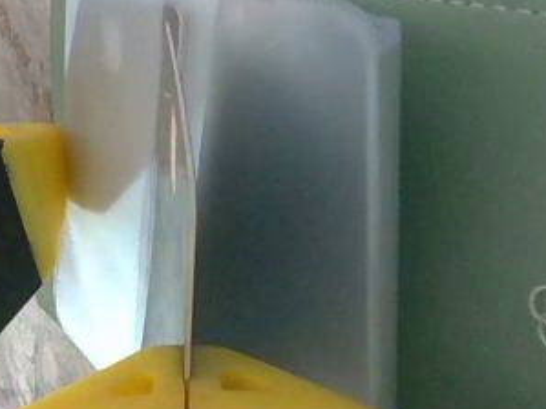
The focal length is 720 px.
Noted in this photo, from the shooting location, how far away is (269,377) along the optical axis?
0.085 metres

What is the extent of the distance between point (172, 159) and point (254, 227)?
27 mm

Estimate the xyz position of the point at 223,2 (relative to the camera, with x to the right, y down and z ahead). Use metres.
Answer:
(-0.008, -0.034, 0.118)

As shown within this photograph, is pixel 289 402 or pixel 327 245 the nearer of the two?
pixel 289 402

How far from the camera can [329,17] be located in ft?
0.326

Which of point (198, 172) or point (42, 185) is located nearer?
point (198, 172)

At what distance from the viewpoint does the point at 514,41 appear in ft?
0.282

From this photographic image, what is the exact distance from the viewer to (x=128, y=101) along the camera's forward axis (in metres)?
0.147

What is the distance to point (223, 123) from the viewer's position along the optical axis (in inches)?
4.80

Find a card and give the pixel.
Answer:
(190, 260)

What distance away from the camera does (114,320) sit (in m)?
0.163

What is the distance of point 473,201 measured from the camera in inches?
3.68

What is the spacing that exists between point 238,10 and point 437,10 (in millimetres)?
35

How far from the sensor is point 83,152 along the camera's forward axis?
0.547 feet

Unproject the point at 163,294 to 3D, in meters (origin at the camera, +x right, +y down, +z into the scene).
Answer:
(-0.022, 0.018, 0.143)

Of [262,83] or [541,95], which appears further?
[262,83]

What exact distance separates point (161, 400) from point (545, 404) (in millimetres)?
44

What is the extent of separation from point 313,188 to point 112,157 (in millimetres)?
64
